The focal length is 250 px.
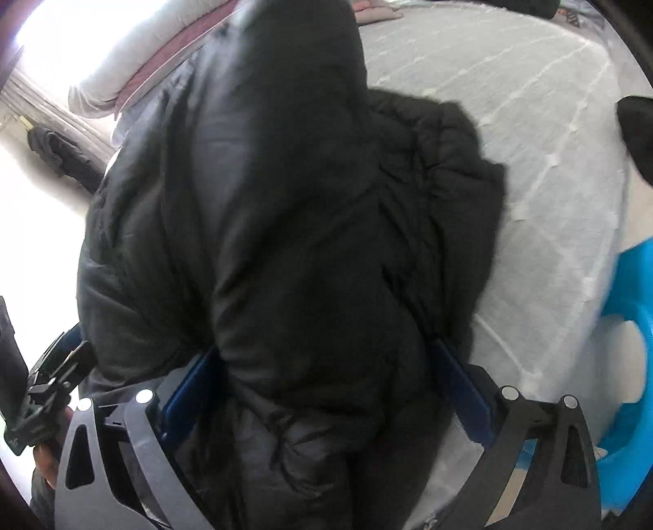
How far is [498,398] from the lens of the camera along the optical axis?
2.43 inches

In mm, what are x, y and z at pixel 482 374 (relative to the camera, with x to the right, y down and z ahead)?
(60, 39, 78)

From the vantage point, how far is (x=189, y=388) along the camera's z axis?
0.246 ft

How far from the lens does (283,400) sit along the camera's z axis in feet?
0.296

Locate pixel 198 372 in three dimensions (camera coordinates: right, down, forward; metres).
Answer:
(-0.050, 0.039, 0.084)

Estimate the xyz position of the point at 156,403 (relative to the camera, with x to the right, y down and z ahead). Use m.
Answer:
(-0.055, 0.042, 0.059)

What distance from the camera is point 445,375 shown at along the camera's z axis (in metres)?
0.097

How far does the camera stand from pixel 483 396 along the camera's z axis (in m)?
0.066

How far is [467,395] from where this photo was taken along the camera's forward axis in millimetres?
75

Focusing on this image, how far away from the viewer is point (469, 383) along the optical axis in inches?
3.00

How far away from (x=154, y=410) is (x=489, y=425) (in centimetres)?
10.4

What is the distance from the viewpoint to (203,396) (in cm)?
8.5

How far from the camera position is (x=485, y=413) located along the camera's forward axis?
60 millimetres
